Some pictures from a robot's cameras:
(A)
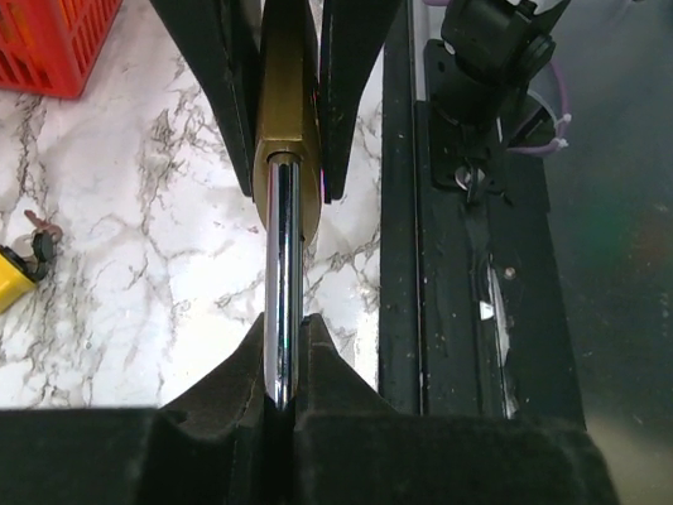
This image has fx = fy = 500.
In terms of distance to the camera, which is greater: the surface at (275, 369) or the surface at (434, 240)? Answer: The surface at (434, 240)
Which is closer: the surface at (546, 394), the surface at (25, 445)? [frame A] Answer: The surface at (25, 445)
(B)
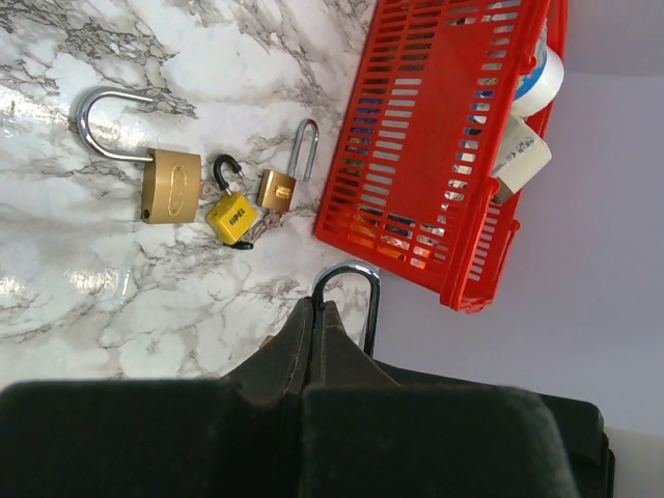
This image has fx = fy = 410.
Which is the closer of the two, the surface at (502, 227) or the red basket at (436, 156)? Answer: The red basket at (436, 156)
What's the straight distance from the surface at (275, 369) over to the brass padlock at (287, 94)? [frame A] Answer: ~2 inches
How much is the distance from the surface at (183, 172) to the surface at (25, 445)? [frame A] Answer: ~17 inches
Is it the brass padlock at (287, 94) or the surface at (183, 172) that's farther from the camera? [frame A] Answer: The surface at (183, 172)
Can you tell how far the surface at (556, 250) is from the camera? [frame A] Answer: ~18 inches
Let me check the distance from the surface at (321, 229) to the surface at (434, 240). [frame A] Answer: ~4 inches
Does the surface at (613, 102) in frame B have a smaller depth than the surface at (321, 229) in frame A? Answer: No
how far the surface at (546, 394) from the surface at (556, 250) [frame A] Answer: ~5 inches
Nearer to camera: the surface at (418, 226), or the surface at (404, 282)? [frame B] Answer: The surface at (418, 226)
